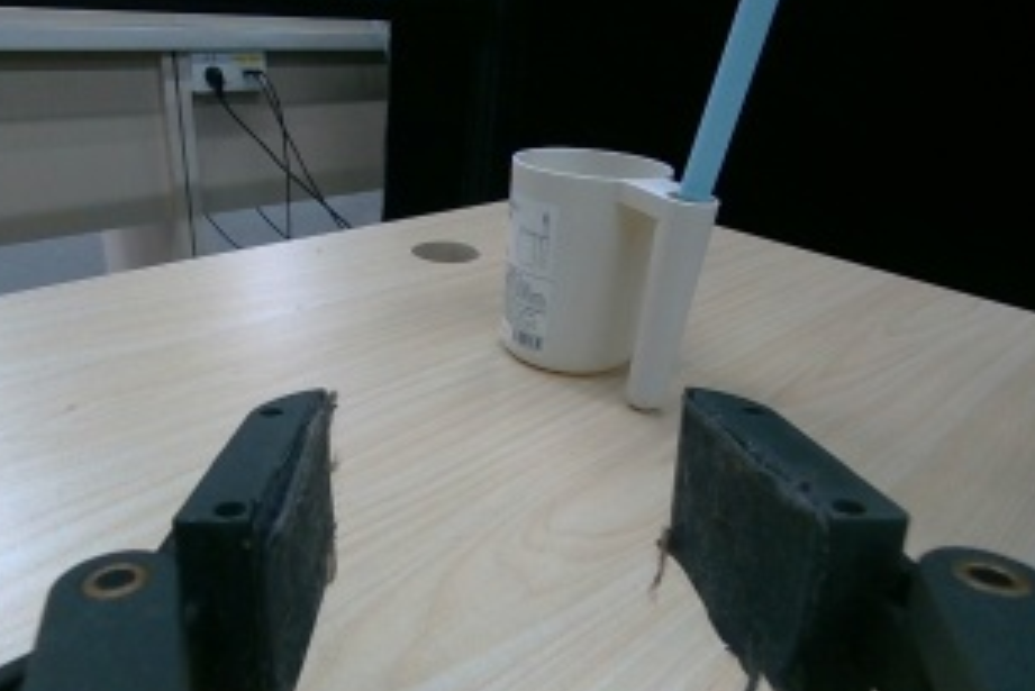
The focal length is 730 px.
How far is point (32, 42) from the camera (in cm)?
131.6
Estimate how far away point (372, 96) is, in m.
1.759
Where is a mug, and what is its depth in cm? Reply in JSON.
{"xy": [608, 237], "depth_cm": 32.5}
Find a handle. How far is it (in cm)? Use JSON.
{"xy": [682, 217], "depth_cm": 29.0}
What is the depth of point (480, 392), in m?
0.344
